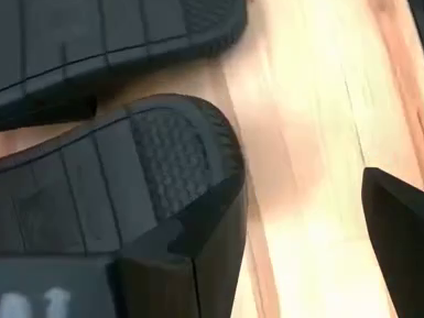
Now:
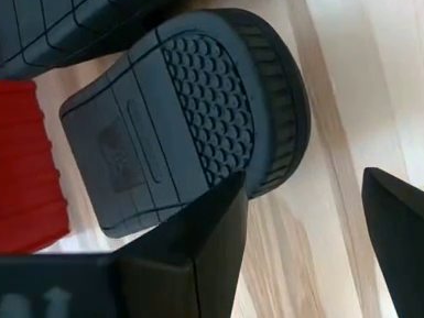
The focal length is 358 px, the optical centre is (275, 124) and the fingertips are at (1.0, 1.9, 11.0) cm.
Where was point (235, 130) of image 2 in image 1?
[195, 184]
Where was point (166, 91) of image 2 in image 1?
[128, 155]
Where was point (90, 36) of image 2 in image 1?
[31, 107]
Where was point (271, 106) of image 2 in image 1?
[226, 166]
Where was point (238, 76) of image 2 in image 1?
[201, 143]
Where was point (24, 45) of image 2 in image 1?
out of view
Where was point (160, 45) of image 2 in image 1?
[129, 117]
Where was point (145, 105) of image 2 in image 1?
[101, 166]
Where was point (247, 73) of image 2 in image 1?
[209, 141]
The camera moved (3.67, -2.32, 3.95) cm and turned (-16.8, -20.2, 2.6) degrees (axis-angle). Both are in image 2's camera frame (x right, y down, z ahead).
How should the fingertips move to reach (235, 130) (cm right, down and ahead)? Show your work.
Match in image 1: (195, 184)
Lens distortion: small
Corrected for the turn = (195, 184) rotated by (16.8, 20.2, -2.6) degrees = (324, 78)
Parallax in x = 324 − 235 = 89 px
Pixels from centre = 324 − 275 = 49 px
Depth = (focal length × move right − pixels from centre × move ahead) / parallax = (358 × 3.67 − 49 × 3.95) / 89 = (1313.86 − 193.55) / 89 = 1120.31 / 89 = 12.6 cm
Right of the camera = (x − centre x) × depth / focal length = (235 − 275) × 12.6 / 358 = -1.4 cm
Down from the camera = (y − centre y) × depth / focal length = (130 − 124) × 12.6 / 358 = 0.2 cm
Offset = (right, down, depth) − fingertips = (-1.4, 0.2, 12.6) − (1.0, 1.9, 11.0) = (-2.4, -1.7, 1.6) cm
Would the fingertips close on that exact spot? no
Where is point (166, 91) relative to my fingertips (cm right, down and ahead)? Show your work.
Match in image 1: (128, 155)
Lens distortion: small
Corrected for the turn = (128, 155) rotated by (16.8, 20.2, -2.6) degrees = (260, 53)
Parallax in x = 260 − 166 = 94 px
Pixels from centre = 260 − 275 = -15 px
Depth = (focal length × move right − pixels from centre × move ahead) / parallax = (358 × 3.67 − (-15) × 3.95) / 94 = (1313.86 − (-59.25)) / 94 = 1373.11 / 94 = 14.6 cm
Right of the camera = (x − centre x) × depth / focal length = (166 − 275) × 14.6 / 358 = -4.4 cm
Down from the camera = (y − centre y) × depth / focal length = (91 − 124) × 14.6 / 358 = -1.3 cm
Offset = (right, down, depth) − fingertips = (-4.4, -1.3, 14.6) − (1.0, 1.9, 11.0) = (-5.4, -3.2, 3.6) cm
Would the fingertips close on that exact spot? no
